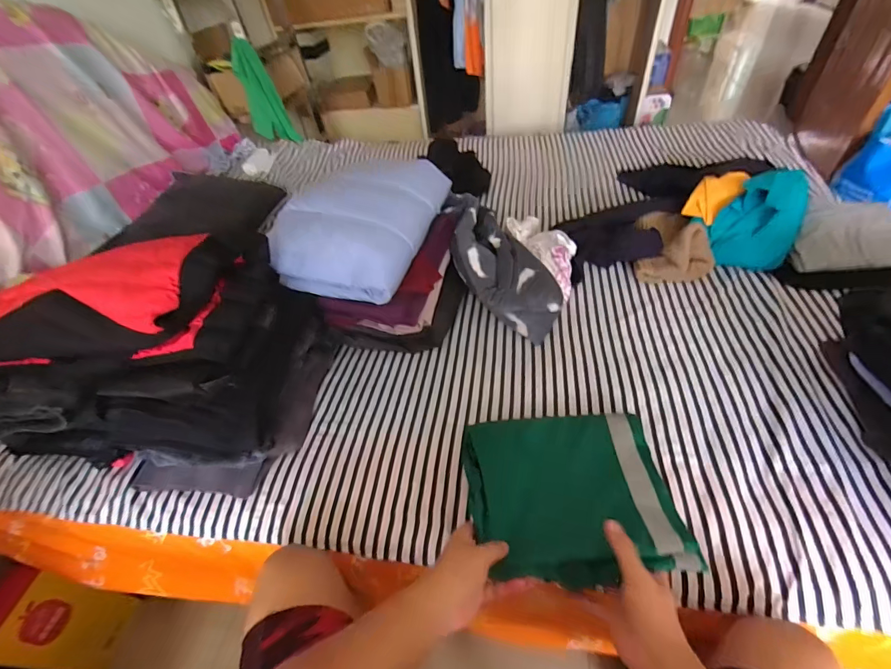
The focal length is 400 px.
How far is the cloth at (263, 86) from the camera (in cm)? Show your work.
Edges: (233, 36), (289, 140)
Real size: about 47.1 cm
Size in the image = sqrt((289 - 233)^2 + (140 - 36)^2) = 118 px
Distance = focal length * real size / size in the image = 400 * 47.1 / 118 = 159.7 cm
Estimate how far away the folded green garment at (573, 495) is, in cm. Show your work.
Edges: (468, 513), (678, 513)
Real size: about 30.2 cm
Size in the image = 678 - 468 = 210 px
Distance = focal length * real size / size in the image = 400 * 30.2 / 210 = 57.5 cm
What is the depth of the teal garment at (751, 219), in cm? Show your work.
Edges: (706, 225), (802, 225)
Real size: about 21.4 cm
Size in the image = 802 - 706 = 96 px
Distance = focal length * real size / size in the image = 400 * 21.4 / 96 = 89.2 cm
